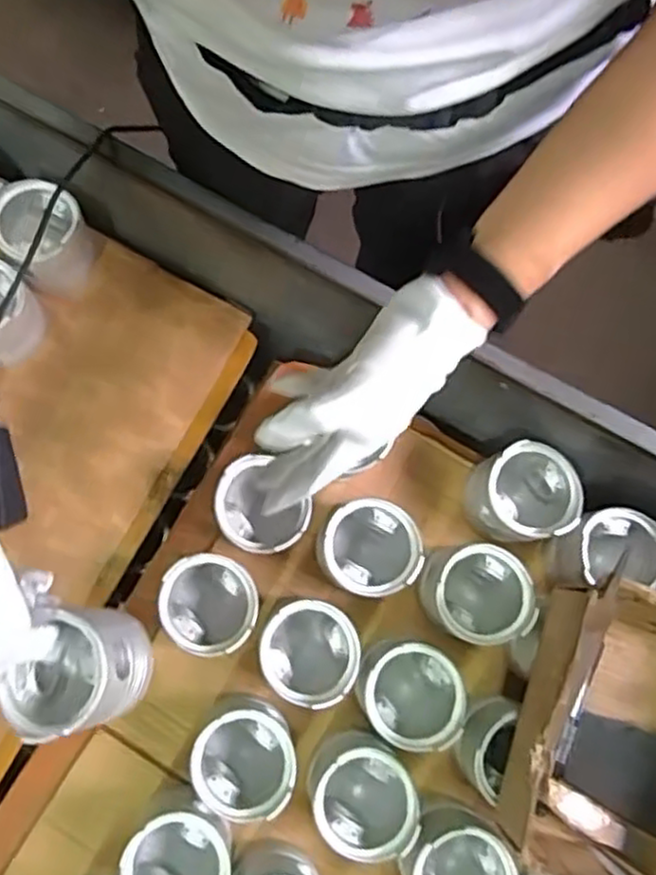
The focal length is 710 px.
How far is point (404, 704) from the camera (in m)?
0.594
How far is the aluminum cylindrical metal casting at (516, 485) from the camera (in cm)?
68.0
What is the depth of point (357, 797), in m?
0.577
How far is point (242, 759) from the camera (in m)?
0.583
